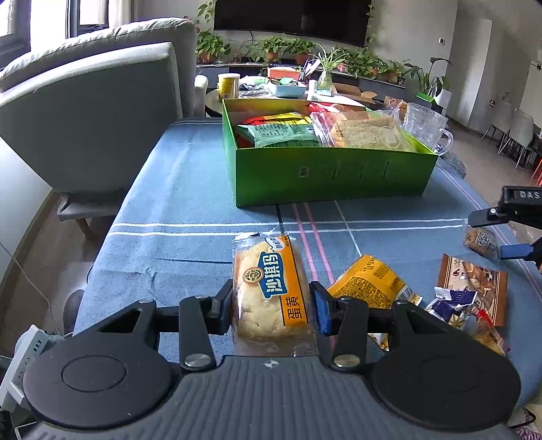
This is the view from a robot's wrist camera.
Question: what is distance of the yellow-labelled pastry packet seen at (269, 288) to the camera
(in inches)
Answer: 4.7 inches.

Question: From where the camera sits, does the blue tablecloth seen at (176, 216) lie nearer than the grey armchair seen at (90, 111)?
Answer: Yes.

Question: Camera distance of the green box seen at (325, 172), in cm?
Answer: 26.3 centimeters.

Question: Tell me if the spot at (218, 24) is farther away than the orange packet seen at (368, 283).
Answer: Yes.

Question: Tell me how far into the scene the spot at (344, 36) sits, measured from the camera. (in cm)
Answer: 206.0 centimeters.

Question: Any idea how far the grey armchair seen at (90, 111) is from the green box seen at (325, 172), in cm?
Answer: 53.1 centimeters.

